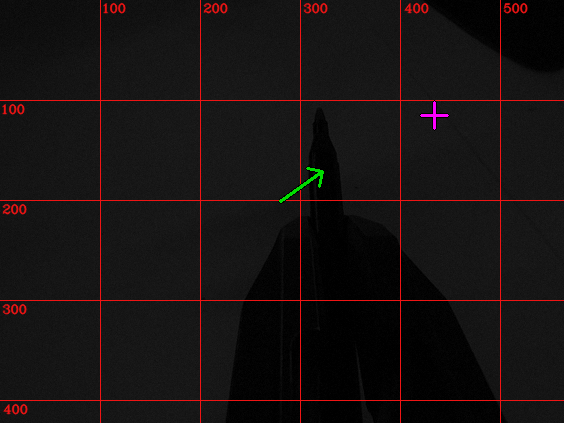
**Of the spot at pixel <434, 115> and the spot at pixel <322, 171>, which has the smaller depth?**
The spot at pixel <322, 171>

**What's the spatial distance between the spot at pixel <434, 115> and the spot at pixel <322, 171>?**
24.0 centimetres

